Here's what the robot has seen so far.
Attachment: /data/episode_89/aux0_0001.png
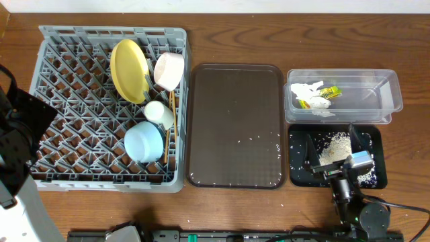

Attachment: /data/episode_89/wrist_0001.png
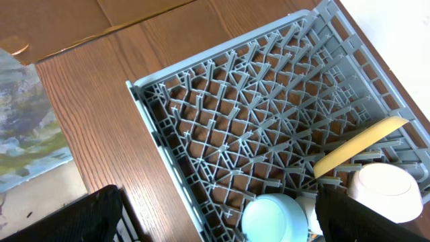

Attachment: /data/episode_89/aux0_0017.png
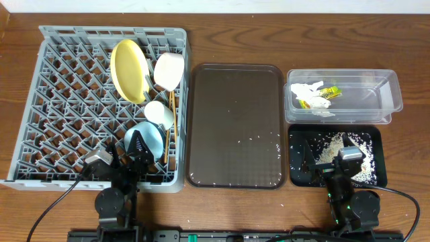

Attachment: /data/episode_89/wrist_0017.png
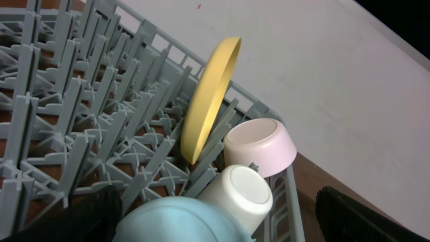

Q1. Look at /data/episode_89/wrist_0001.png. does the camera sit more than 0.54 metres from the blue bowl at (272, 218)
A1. no

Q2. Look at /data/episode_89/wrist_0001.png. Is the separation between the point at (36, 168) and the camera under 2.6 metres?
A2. yes

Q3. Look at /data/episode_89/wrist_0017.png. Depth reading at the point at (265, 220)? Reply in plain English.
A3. Looks like 0.278 metres.

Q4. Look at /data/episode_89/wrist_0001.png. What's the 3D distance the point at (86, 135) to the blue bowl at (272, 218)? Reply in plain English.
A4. Somewhere around 0.423 metres.

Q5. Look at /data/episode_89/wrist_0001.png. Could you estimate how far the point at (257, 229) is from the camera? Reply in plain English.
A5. About 0.377 metres from the camera.

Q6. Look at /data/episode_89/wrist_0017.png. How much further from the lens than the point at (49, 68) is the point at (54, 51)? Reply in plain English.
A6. by 0.054 metres

